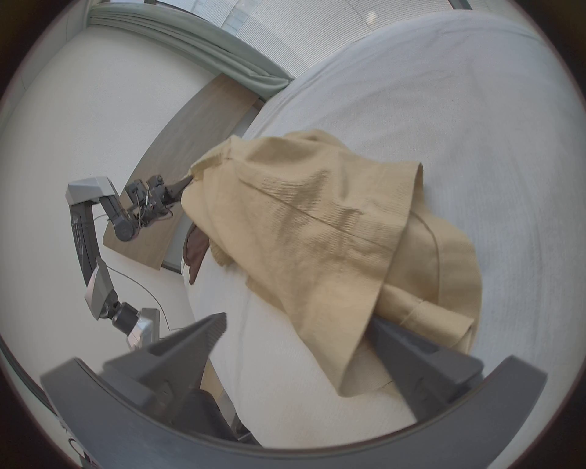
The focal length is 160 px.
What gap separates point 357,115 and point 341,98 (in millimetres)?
101

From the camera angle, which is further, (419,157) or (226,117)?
(226,117)

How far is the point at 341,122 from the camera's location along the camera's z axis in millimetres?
199

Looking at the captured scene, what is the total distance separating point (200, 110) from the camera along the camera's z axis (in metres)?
0.813

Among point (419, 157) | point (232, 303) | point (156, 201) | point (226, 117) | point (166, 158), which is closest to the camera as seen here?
point (419, 157)

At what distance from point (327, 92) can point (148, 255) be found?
42.90 inches

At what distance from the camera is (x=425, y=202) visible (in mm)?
88

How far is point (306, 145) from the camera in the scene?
0.122 m

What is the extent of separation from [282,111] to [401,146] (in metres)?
0.556

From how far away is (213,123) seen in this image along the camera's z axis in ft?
2.895

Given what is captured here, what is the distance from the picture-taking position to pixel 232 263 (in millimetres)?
270

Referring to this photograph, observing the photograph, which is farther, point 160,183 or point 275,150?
point 160,183

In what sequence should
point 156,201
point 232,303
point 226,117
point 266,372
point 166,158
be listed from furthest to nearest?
point 226,117 > point 166,158 > point 156,201 > point 232,303 > point 266,372

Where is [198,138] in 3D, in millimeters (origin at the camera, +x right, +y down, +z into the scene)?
(-613, -624, 836)

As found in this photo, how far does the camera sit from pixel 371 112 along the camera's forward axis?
0.523 feet

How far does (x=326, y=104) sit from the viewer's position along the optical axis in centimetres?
26.2

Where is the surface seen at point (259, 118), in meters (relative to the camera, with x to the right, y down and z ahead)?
(-0.202, -0.711, 0.821)

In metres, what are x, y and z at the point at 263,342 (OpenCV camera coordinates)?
(-0.031, 0.113, 0.145)

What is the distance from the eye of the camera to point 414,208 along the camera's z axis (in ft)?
0.284

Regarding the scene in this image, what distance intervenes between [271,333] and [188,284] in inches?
20.46

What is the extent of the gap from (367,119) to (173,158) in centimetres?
105.8

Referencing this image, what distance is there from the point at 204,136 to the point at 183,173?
292 mm

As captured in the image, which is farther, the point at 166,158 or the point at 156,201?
the point at 166,158
